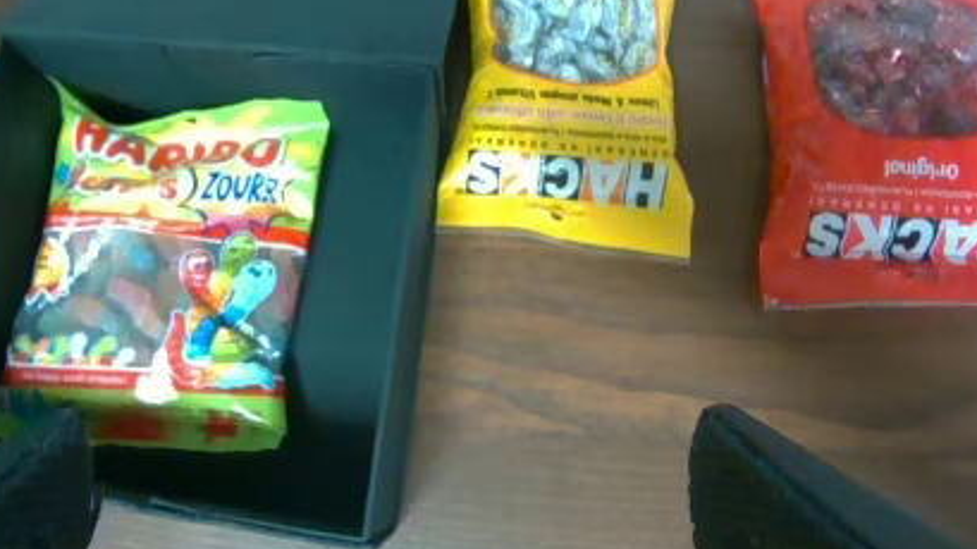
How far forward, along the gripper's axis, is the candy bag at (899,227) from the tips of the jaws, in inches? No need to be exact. The candy bag at (899,227) is 9 in ahead.
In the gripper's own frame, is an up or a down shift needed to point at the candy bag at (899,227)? In the gripper's frame, the vertical direction toward the candy bag at (899,227) is down.
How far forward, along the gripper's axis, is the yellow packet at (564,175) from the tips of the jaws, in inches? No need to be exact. The yellow packet at (564,175) is 10 in ahead.
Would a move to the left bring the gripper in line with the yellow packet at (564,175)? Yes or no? no
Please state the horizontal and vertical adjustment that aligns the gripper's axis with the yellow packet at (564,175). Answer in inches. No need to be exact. It's 3 in right and 3 in down in the gripper's frame.
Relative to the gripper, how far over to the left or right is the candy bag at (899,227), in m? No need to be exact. 0.22 m right or so.
